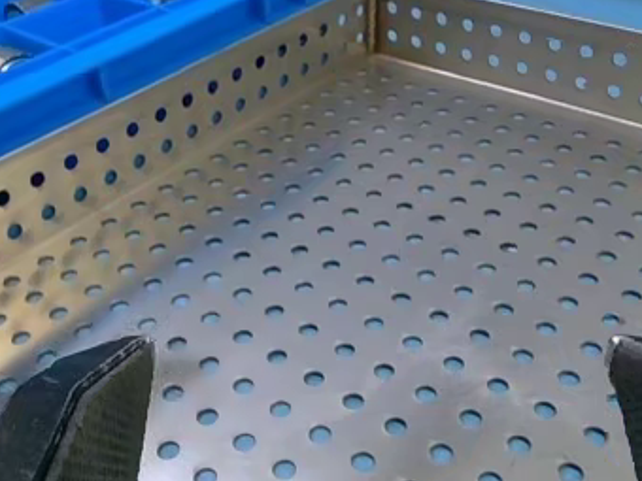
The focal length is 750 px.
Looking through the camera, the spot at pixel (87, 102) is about 29.7 centimeters away.
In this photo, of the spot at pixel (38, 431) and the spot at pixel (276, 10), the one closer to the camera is the spot at pixel (38, 431).
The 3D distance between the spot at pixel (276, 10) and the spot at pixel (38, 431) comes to 31.7 centimeters.
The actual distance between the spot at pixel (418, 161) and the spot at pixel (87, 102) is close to 14.0 centimeters.
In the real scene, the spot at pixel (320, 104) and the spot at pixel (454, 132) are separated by 6.9 centimeters, point to point.
